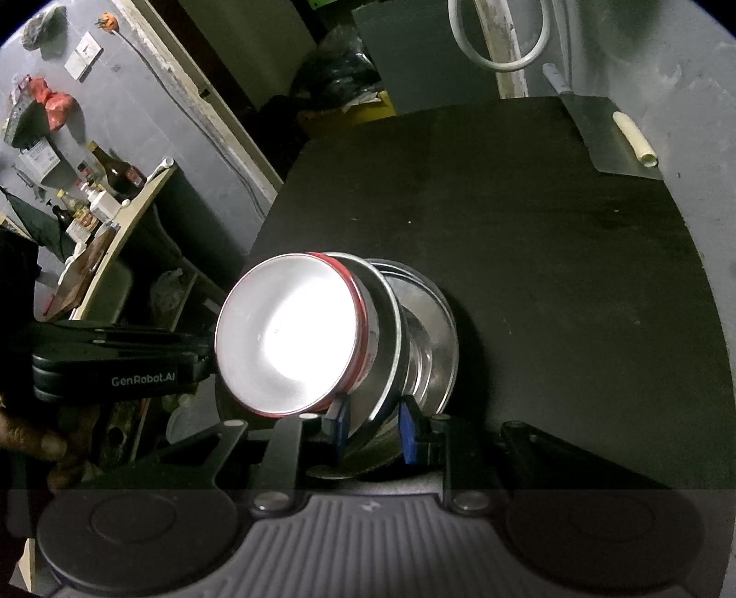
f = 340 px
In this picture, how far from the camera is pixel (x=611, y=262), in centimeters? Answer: Close to 22.4 centimeters.
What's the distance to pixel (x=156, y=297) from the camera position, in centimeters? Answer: The depth is 107.3 centimeters.
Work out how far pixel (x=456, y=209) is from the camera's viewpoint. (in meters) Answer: About 0.311 meters from the camera.
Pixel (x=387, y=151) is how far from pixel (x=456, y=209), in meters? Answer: They're about 0.162 meters apart.
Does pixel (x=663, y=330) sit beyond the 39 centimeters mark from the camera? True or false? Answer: false
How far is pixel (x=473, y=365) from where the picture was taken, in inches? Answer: 9.1 inches from the camera.
